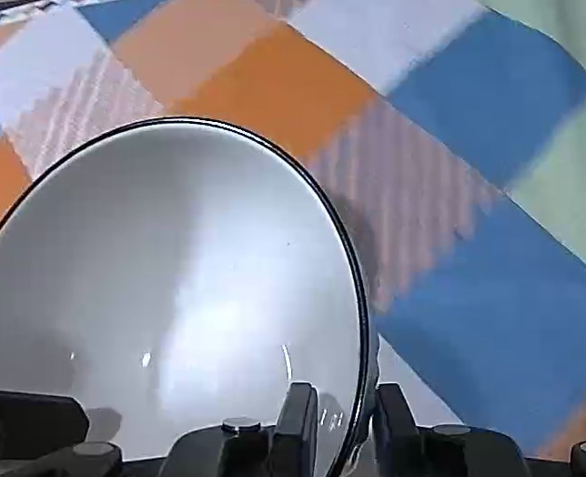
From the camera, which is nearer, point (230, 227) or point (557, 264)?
point (230, 227)

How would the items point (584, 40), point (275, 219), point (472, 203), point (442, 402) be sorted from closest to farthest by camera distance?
point (275, 219) < point (442, 402) < point (472, 203) < point (584, 40)

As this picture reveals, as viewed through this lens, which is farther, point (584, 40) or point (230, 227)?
point (584, 40)

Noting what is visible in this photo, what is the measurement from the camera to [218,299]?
0.555ft

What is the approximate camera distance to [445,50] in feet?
1.58

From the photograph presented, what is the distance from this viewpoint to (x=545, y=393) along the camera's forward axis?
1.130 ft

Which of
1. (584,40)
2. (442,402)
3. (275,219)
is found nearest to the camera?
(275,219)

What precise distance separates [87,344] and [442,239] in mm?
276

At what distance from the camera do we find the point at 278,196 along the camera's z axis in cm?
15.3

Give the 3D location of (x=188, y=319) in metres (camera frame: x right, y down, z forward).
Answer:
(-0.027, 0.021, 0.173)

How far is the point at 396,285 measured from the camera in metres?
0.40

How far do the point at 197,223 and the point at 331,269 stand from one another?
0.137 feet

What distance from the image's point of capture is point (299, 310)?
15.4 cm

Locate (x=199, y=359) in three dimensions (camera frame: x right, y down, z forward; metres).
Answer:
(-0.024, 0.031, 0.171)

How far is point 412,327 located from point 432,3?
0.892ft

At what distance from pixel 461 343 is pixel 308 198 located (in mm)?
253

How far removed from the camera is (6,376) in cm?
16.9

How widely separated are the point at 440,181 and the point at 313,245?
0.30 m

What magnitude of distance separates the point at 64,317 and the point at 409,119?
0.33 meters

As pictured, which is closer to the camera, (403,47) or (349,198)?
(349,198)

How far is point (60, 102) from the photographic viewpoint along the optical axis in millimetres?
562

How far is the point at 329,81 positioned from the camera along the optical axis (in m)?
0.49

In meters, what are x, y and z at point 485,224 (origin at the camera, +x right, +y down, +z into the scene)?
(0.117, -0.009, 0.405)
